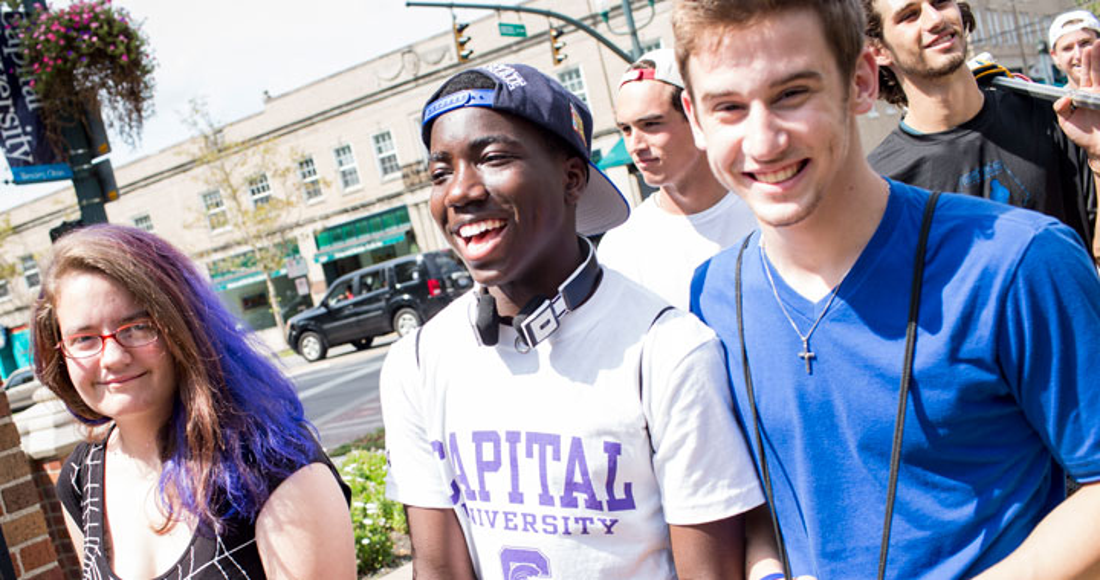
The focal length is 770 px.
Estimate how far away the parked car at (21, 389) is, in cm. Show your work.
Edges: (14, 370), (27, 407)
Physical size ≈ 28.0 cm
Size in the image = √((27 − 14)² + (407 − 370)²) = 39 px
Depth = focal length × physical size ÷ size in the image = 770 × 28.0 ÷ 39 = 552.8 cm
